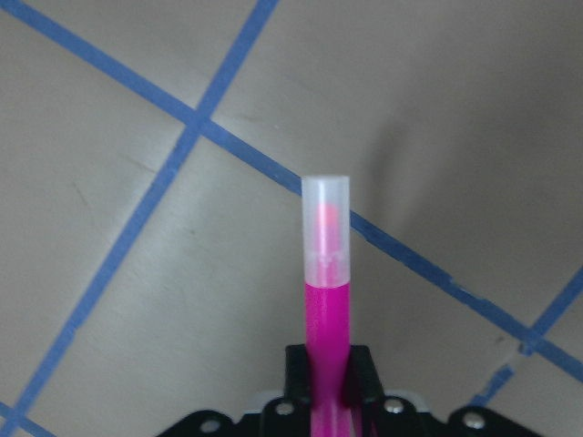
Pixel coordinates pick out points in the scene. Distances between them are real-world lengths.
> Say how far pixel (39, 280) is from pixel (482, 128).
27.4 cm
> What's the depth of pixel (396, 215) in this frame?
24.0 cm
> Give me the depth of pixel (482, 128).
22.9 cm
> Give me the depth of pixel (39, 280).
25.8 cm
> Of the two, pixel (331, 308) and pixel (130, 184), which one is farther back?
pixel (130, 184)
> Which of these two is further from the camera: pixel (200, 28), pixel (239, 356)?
pixel (239, 356)
